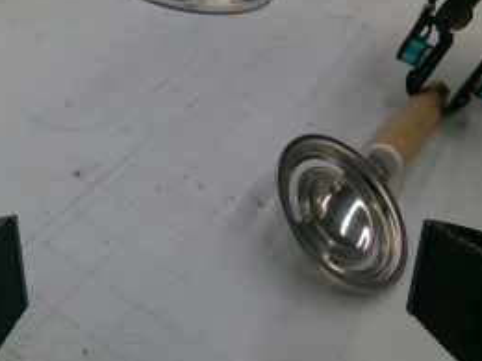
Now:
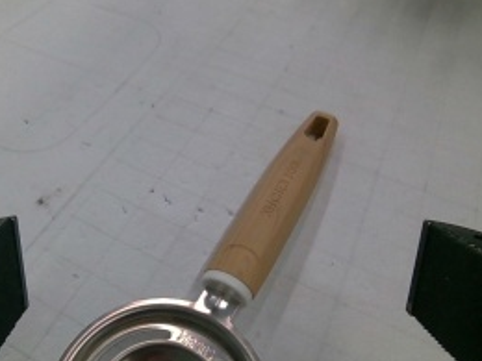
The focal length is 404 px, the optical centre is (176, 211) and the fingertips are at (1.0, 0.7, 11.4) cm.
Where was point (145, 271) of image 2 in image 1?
[176, 245]
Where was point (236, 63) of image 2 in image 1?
[269, 79]
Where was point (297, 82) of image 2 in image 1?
[326, 101]
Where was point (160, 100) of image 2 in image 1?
[196, 102]
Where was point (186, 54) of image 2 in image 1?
[222, 66]
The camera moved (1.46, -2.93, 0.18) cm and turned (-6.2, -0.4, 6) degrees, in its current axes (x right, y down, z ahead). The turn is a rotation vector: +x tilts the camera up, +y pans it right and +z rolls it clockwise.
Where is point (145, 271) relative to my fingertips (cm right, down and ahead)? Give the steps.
In image 1: (176, 245)
Lens distortion: small
Without the rotation = (176, 245) rotated by (6.2, 0.4, -6) degrees = (180, 201)
Disparity in y = 201 - 271 = -70 px
Pixels from centre = 201 - 211 = -10 px
Depth = (focal length * move down - pixels from centre * move ahead) / disparity = (404 * (-2.93) - (-10) * 0.18) / (-70) = (-1183.72 - (-1.8)) / (-70) = -1181.92 / (-70) = 16.9 cm
Right of the camera = (x - centre x) * depth / focal length = (145 - 176) * 16.9 / 404 = -1.3 cm
Down from the camera = (y - centre y) * depth / focal length = (271 - 211) * 16.9 / 404 = 2.5 cm
Offset = (right, down, depth) - fingertips = (-1.3, 2.5, 16.9) - (1.0, 0.7, 11.4) = (-2.3, 1.8, 5.5) cm
Between the fingers? no
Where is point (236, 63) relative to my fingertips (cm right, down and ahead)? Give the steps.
In image 1: (269, 79)
Lens distortion: small
Without the rotation = (269, 79) rotated by (6.2, 0.4, -6) degrees = (259, 19)
Disparity in y = 19 - 63 = -44 px
Pixels from centre = 19 - 211 = -192 px
Depth = (focal length * move down - pixels from centre * move ahead) / disparity = (404 * (-2.93) - (-192) * 0.18) / (-44) = (-1183.72 - (-34.56)) / (-44) = -1149.16 / (-44) = 26.1 cm
Right of the camera = (x - centre x) * depth / focal length = (236 - 176) * 26.1 / 404 = 3.9 cm
Down from the camera = (y - centre y) * depth / focal length = (63 - 211) * 26.1 / 404 = -9.6 cm
Offset = (right, down, depth) - fingertips = (3.9, -9.6, 26.1) - (1.0, 0.7, 11.4) = (2.9, -10.3, 14.7) cm
Between the fingers? no
